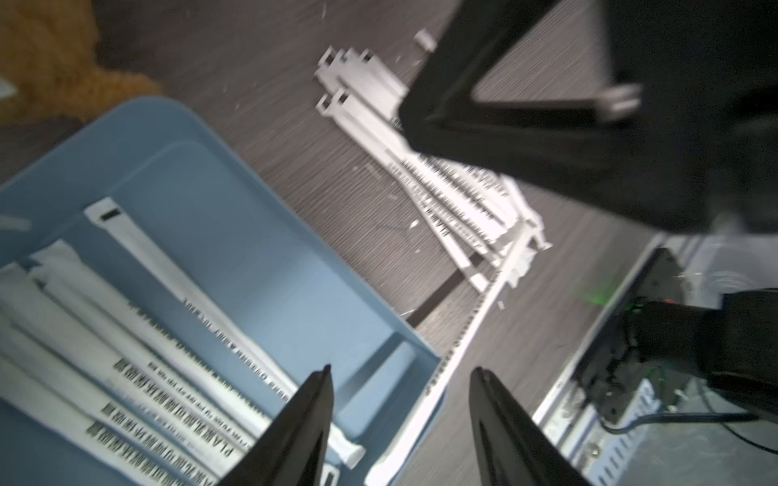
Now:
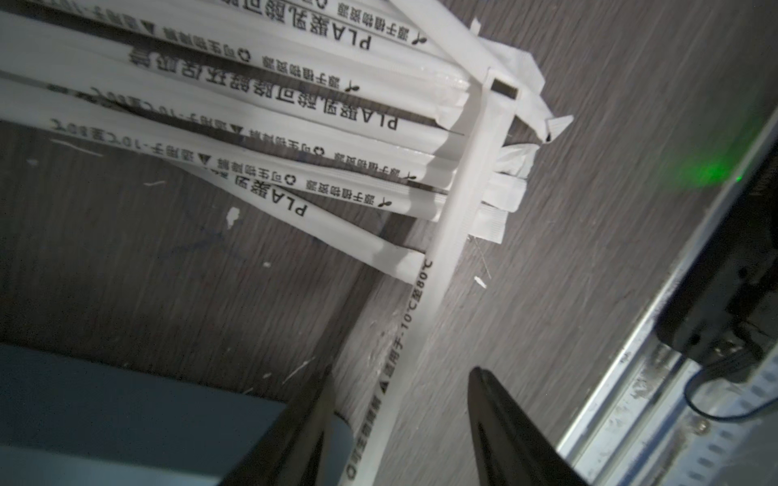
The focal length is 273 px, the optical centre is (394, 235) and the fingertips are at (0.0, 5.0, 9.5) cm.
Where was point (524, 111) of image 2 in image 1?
[537, 234]
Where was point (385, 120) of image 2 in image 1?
[488, 215]
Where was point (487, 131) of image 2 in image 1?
[522, 238]
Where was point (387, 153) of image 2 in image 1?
[485, 227]
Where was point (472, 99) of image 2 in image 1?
[518, 222]
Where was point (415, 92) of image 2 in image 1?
[500, 211]
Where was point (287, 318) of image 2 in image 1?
[414, 281]
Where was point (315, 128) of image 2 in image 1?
[464, 206]
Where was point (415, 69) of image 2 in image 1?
[502, 203]
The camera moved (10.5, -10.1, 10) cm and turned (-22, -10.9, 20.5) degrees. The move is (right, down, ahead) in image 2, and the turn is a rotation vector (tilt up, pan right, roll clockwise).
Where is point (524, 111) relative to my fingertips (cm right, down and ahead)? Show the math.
Same point in image 1: (537, 234)
Lens distortion: small
Corrected for the turn = (537, 234) rotated by (22, 10.9, -20.5) degrees = (602, 39)
Parallax in x = 602 - 524 = 78 px
Pixels from centre = 602 - 394 = 208 px
Depth = (focal length · move right - pixels from centre · move ahead) / parallax = (273 · 10.5 - 208 · 10) / 78 = (2866.5 - 2080) / 78 = 786.5 / 78 = 10.1 cm
Right of the camera ≈ 4.8 cm
Down from the camera ≈ -4.3 cm
From the fingertips = (right, down, depth) - fingertips = (4.8, -4.3, 10.1) - (0.0, 5.0, 9.5) = (4.8, -9.3, 0.6) cm
Between the fingers? no
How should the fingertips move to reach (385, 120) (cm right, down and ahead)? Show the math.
Same point in image 1: (488, 215)
Lens distortion: small
Corrected for the turn = (488, 215) rotated by (22, 10.9, -20.5) degrees = (531, 42)
Parallax in x = 531 - 385 = 146 px
Pixels from centre = 531 - 394 = 137 px
Depth = (focal length · move right - pixels from centre · move ahead) / parallax = (273 · 10.5 - 137 · 10) / 146 = (2866.5 - 1370) / 146 = 1496.5 / 146 = 10.2 cm
Right of the camera ≈ -0.4 cm
Down from the camera ≈ -4.1 cm
From the fingertips = (right, down, depth) - fingertips = (-0.4, -4.1, 10.2) - (0.0, 5.0, 9.5) = (-0.4, -9.1, 0.7) cm
Between the fingers? no
